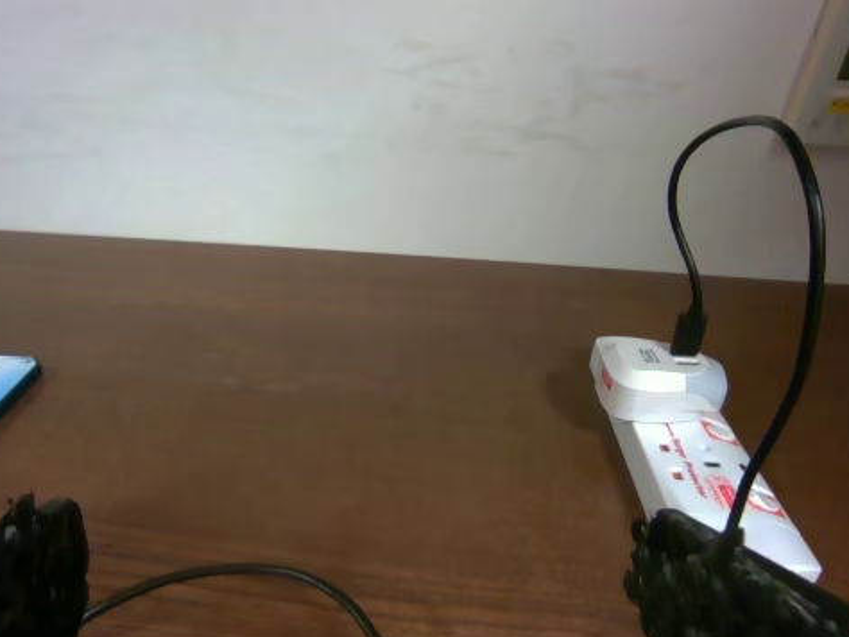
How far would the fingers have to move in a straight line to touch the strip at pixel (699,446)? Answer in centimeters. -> 30.4 cm
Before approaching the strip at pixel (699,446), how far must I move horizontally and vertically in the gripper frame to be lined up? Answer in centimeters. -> right 18.7 cm, then down 13.1 cm
